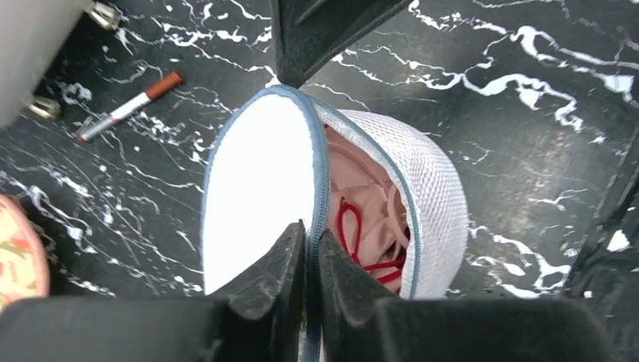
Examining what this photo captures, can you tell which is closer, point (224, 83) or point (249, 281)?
point (249, 281)

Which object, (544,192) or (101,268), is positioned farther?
(101,268)

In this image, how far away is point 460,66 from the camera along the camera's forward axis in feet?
1.034

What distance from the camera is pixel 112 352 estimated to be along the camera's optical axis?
0.098 ft

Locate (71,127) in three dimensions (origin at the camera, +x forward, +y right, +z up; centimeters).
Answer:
(41.8, -28.5, 6.2)

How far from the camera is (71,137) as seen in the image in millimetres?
417

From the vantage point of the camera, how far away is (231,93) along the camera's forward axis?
368 millimetres

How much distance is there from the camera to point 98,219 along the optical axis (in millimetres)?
398

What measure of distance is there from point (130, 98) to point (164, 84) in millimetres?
52

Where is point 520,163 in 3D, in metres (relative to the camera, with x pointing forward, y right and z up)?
(0.298, 0.161, 0.014)

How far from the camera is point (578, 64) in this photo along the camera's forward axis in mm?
292

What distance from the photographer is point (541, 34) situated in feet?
0.987

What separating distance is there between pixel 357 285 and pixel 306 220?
56 millimetres

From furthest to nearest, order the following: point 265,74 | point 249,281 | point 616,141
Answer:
point 265,74, point 616,141, point 249,281

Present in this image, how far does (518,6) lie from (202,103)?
300 millimetres

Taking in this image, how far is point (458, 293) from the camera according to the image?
0.302m

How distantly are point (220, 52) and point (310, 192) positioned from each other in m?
0.288

